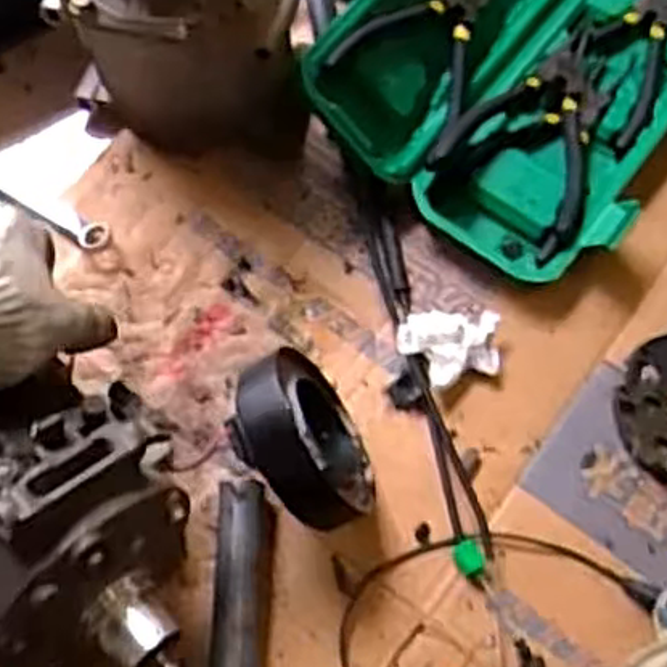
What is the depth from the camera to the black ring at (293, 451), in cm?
54.1
